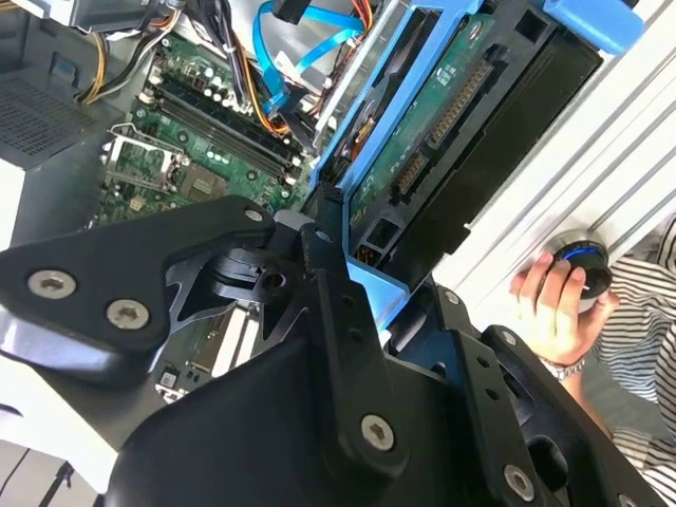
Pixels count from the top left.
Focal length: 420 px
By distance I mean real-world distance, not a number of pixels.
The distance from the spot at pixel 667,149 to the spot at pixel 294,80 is 37.8 centimeters.
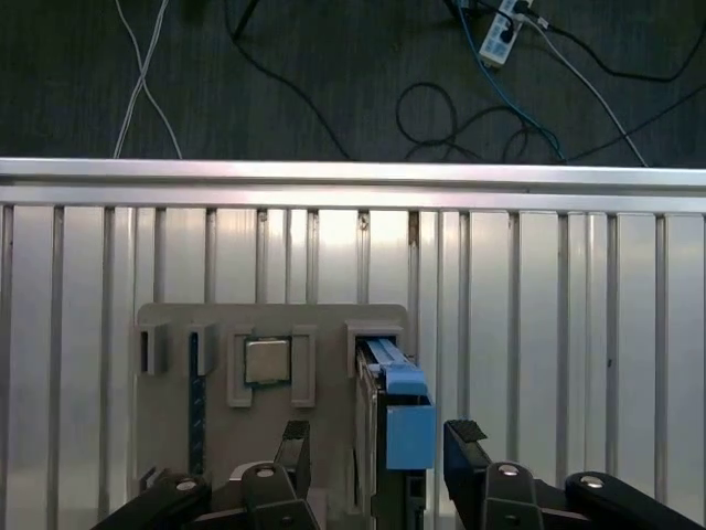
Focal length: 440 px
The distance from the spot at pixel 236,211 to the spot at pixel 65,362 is 17.8 centimeters.
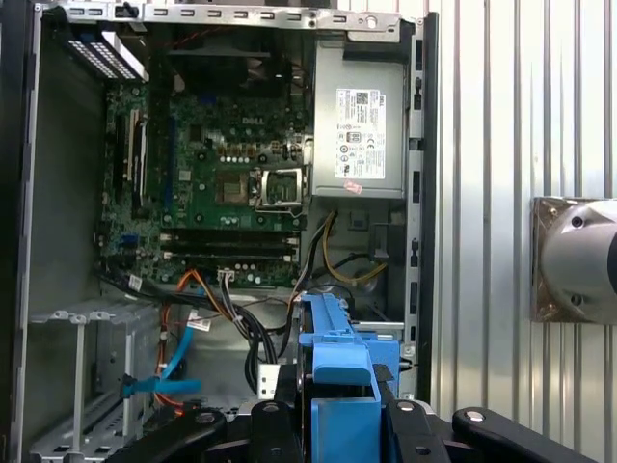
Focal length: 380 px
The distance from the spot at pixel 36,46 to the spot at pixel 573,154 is 60.3 centimeters.
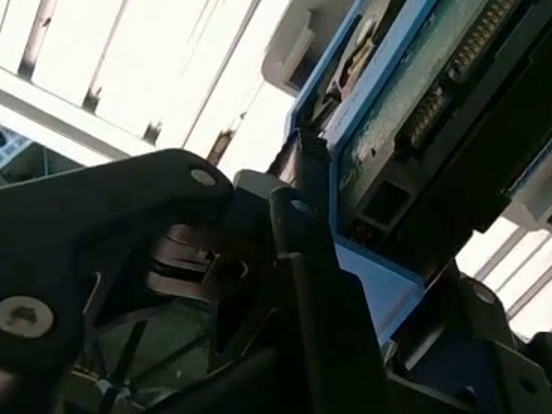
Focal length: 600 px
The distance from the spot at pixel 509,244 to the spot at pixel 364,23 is 24.9 centimeters.
